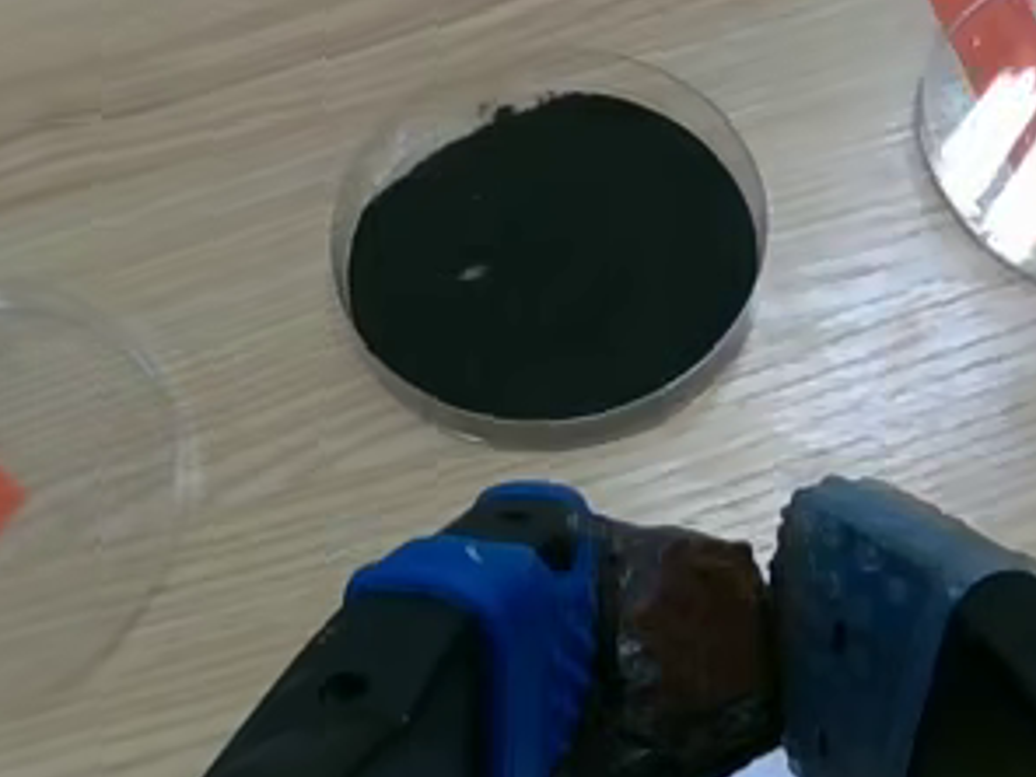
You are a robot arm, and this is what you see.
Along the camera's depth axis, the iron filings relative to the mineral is farther.
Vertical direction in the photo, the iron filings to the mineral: down.
